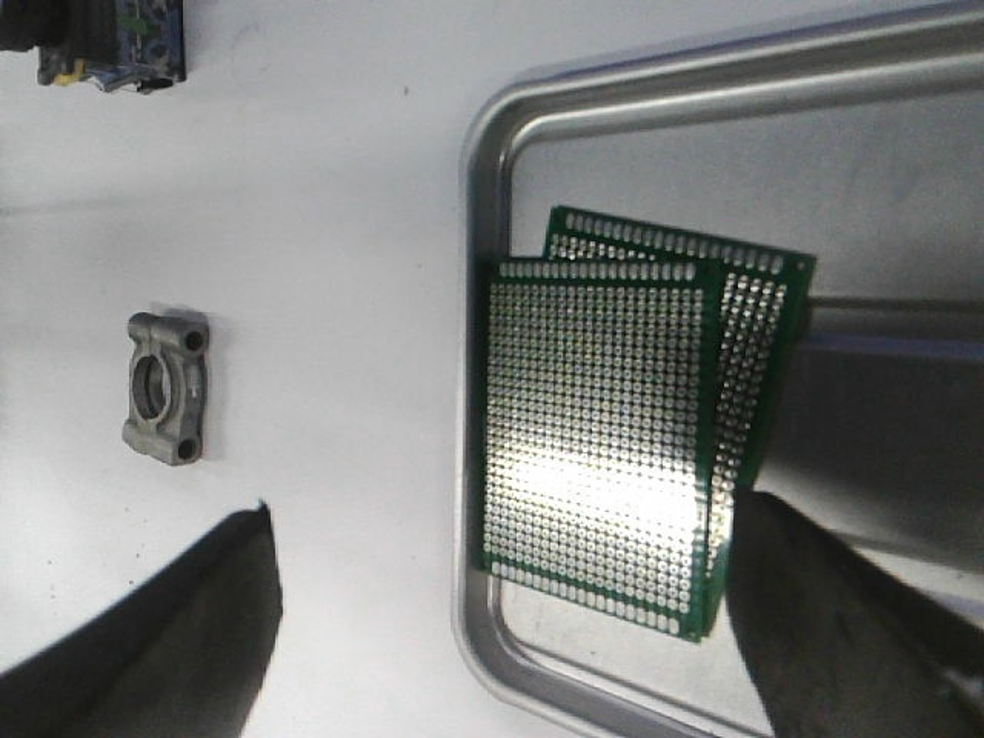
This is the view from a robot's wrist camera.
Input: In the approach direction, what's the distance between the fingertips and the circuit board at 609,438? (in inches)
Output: 2.2 inches.
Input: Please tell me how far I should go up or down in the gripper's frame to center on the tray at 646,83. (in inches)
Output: Up 2.7 inches.
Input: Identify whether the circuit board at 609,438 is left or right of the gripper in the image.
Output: Right.
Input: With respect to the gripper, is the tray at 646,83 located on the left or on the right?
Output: Right.
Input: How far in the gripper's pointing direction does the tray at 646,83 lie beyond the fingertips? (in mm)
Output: 71 millimeters.
